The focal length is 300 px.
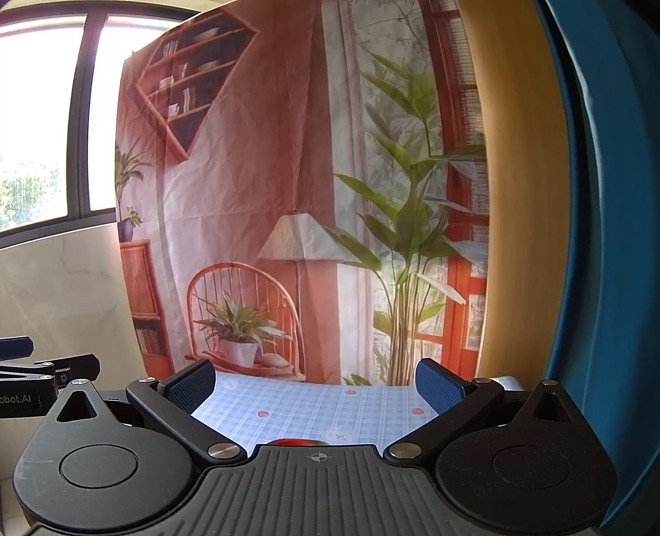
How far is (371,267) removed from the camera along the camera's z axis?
785mm

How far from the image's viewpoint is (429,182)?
27.00 inches

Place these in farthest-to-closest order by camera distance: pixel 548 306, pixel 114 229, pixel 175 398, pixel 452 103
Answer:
pixel 114 229, pixel 548 306, pixel 452 103, pixel 175 398

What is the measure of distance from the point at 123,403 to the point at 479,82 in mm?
910

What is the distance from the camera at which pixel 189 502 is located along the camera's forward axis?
0.132 feet

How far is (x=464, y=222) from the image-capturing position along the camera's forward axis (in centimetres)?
68.5

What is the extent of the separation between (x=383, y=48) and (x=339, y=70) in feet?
0.46

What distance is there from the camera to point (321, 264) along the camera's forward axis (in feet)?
2.69

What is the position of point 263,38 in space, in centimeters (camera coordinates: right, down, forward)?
(-15.4, -74.6, 68.2)

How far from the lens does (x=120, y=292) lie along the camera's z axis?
1.13 meters

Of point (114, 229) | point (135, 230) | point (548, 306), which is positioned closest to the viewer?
point (548, 306)

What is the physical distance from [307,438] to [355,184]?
0.61 metres

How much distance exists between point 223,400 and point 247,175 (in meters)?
0.62

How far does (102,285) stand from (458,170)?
54.17 inches

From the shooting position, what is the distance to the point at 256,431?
0.62 m

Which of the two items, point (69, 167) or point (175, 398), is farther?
point (69, 167)

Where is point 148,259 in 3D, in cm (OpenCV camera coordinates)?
(-60.8, -10.5, 100.1)

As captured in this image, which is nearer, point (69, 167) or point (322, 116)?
point (322, 116)

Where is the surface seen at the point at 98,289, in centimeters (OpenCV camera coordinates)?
(-93.7, 0.3, 109.2)

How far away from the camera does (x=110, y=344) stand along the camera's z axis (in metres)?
1.15

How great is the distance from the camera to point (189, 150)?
2.776 ft

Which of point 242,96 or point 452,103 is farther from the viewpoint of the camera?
point 242,96

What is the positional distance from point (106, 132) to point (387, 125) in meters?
1.23
